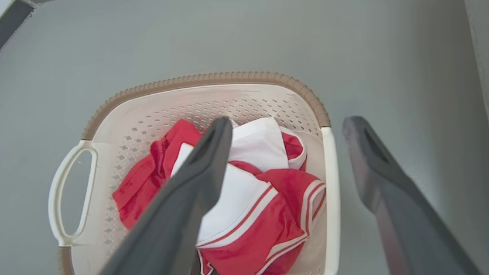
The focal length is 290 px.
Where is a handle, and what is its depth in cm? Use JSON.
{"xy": [65, 239], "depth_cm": 28.5}
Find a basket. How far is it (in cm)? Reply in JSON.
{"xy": [243, 96], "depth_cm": 32.9}
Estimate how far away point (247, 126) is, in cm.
34.6
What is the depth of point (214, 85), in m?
0.303
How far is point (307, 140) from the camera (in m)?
0.343
